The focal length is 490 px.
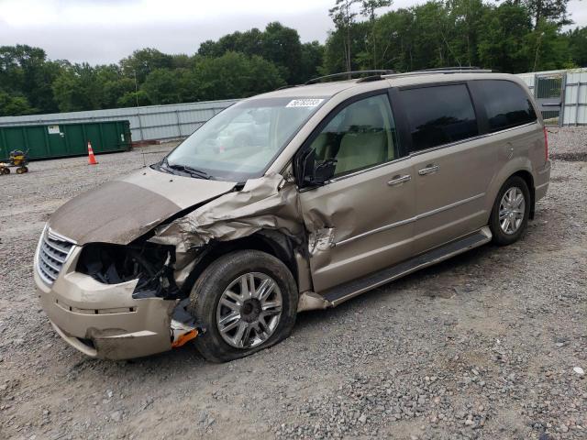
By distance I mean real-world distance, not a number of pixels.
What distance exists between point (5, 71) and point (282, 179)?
286ft

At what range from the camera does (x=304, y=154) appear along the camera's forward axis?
362 centimetres

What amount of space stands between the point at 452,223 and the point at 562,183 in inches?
190

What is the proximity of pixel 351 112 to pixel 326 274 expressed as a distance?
52.5 inches

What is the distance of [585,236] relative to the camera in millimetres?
5461

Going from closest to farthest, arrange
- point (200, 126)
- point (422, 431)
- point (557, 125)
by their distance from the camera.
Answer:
point (422, 431) → point (200, 126) → point (557, 125)

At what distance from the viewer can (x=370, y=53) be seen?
213 ft

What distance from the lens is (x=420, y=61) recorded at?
63.6m

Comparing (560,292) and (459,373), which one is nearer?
(459,373)

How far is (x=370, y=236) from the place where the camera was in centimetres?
394

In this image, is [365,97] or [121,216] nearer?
[121,216]

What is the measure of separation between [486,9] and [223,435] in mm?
63103

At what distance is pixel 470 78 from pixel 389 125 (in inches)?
52.0

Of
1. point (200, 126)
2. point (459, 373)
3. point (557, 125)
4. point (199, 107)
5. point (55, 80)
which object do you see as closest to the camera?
point (459, 373)

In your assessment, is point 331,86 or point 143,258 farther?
point 331,86

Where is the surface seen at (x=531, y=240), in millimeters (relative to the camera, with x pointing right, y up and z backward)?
(2704, -234, -5512)

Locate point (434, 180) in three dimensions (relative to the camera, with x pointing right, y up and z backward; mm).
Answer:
(1246, 353, -4293)

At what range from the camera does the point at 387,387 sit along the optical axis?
302 cm

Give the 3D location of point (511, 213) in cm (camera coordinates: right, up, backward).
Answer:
(235, 7, -524)

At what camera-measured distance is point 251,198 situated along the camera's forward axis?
3.33 m

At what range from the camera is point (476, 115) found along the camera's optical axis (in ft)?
15.5

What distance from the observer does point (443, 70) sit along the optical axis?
16.1ft

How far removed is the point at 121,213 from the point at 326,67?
70.1m
